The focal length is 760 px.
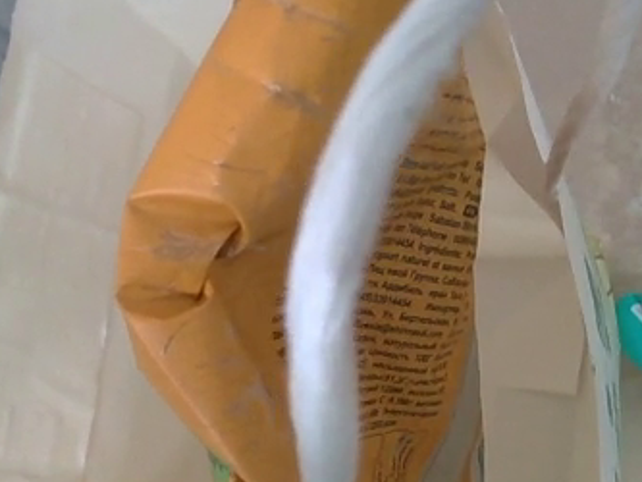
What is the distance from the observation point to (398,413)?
4.62 inches

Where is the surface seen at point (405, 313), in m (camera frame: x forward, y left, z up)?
(0.113, -0.012, -0.011)

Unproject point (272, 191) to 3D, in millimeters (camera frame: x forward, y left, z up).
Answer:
(84, 5, 5)

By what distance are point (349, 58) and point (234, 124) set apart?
0.015 meters

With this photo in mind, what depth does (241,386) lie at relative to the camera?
0.085m

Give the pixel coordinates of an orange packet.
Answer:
(238, 193)

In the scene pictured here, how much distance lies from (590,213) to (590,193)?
0.033ft

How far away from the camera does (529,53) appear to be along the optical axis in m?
0.429

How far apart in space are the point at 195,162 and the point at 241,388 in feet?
0.085

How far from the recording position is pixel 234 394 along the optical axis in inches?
3.34

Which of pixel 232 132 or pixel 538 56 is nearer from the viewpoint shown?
pixel 232 132

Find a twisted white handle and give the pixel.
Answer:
(373, 232)

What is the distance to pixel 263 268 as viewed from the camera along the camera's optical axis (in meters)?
0.088

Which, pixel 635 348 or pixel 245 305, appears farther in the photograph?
pixel 635 348

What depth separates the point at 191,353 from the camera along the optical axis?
8.3 cm

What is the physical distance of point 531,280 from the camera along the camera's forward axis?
388 millimetres

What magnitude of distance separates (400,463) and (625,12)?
0.349 m

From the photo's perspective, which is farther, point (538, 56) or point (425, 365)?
point (538, 56)

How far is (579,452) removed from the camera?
35.6 centimetres
